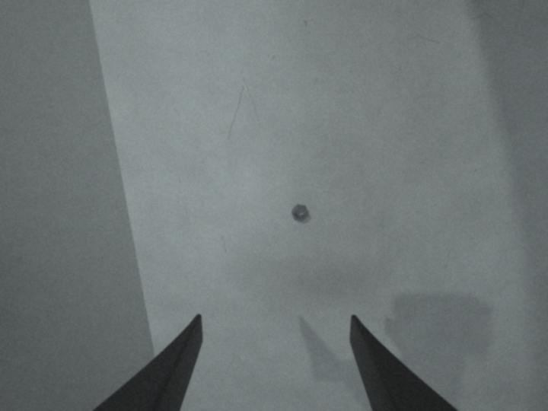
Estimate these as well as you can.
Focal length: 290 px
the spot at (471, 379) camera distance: 354 millimeters
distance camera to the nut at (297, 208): 246 millimeters
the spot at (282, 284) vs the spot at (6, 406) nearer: The spot at (282, 284)
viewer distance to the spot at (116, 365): 1560 millimeters
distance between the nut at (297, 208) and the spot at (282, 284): 95 millimeters
